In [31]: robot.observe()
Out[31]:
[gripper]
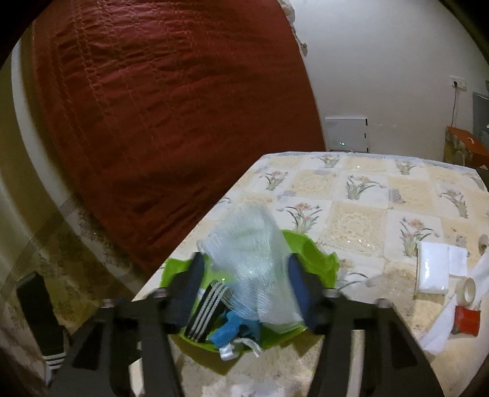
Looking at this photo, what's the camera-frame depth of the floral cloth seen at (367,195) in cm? around 29.0 centimeters
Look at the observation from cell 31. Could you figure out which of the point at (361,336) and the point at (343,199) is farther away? the point at (343,199)
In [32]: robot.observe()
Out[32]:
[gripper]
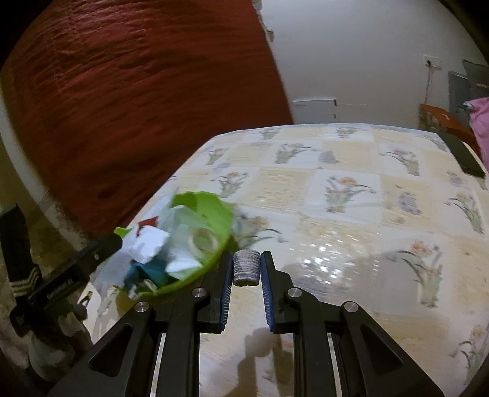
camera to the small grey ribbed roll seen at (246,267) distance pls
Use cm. around 10.8 centimeters
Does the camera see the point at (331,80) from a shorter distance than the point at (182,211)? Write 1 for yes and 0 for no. 0
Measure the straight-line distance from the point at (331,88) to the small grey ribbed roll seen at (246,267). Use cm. around 171.0 centimeters
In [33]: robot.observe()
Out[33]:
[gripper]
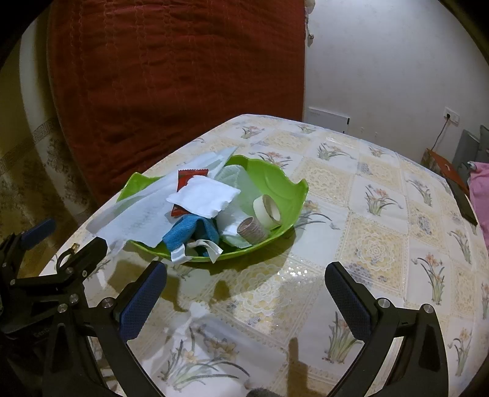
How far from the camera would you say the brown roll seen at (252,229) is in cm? around 15.6 centimeters
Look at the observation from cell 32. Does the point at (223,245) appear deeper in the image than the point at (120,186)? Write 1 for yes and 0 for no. 0
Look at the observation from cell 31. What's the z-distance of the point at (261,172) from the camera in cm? around 48.8 centimeters
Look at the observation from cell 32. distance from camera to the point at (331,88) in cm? around 124.3 centimeters
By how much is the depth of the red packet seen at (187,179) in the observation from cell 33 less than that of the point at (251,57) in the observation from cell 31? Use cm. 53.5 centimeters
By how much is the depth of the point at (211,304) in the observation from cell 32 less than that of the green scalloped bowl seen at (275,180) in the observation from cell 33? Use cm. 17.0 centimeters
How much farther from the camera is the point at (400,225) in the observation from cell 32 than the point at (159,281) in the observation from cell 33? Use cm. 7.6 centimeters
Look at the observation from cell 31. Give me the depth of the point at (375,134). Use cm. around 127.2 centimeters
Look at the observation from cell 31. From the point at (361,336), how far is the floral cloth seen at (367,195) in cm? around 24.1 centimeters
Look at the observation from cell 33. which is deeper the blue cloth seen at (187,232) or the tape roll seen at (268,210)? the tape roll
